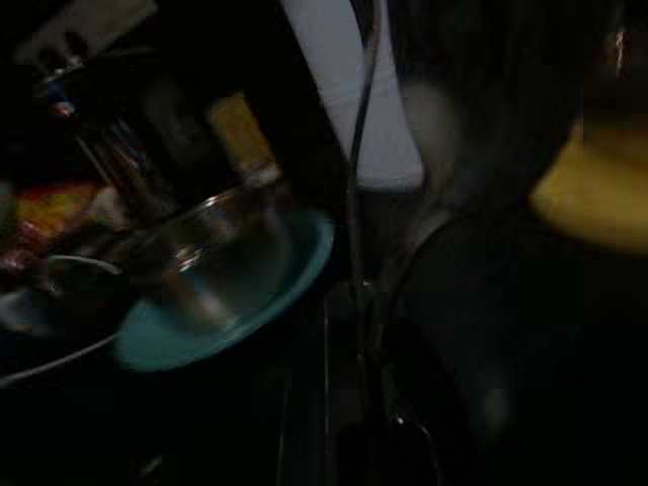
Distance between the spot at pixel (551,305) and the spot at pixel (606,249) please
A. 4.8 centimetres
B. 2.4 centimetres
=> A.
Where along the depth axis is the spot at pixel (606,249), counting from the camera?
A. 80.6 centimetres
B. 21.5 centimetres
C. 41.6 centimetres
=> B.
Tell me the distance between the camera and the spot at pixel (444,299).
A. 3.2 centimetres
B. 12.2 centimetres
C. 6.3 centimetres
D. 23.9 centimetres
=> D.
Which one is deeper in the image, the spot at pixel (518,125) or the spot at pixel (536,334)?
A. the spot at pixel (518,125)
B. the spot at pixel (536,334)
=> B.
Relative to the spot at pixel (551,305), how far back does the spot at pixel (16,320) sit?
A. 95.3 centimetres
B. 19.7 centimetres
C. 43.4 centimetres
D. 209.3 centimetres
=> B.
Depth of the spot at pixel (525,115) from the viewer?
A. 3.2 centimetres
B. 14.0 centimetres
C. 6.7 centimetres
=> C.
